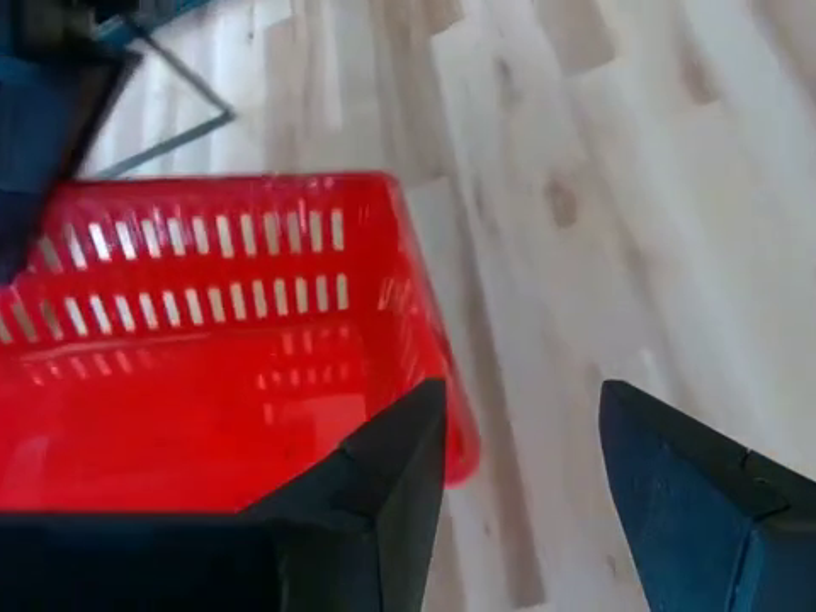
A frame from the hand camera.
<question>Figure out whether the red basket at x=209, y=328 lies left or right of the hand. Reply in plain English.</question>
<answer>Easy: left.</answer>
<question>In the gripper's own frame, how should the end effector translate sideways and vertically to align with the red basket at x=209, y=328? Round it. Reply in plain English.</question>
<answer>Go 0.17 metres to the left and 0.06 metres down.</answer>
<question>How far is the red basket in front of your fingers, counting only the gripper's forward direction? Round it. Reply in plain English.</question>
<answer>Estimated 0.20 metres.</answer>
